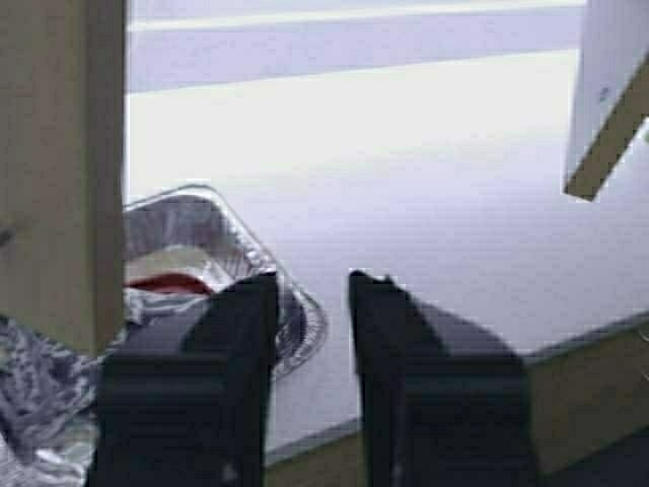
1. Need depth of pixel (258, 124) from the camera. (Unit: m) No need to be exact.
0.88 m
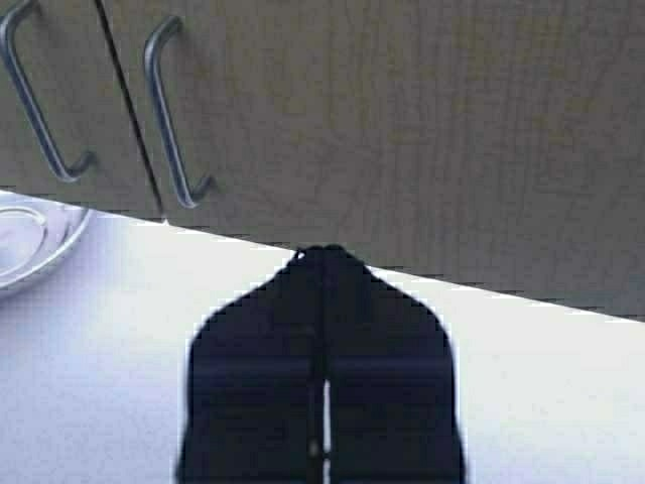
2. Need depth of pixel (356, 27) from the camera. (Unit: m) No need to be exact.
0.25 m
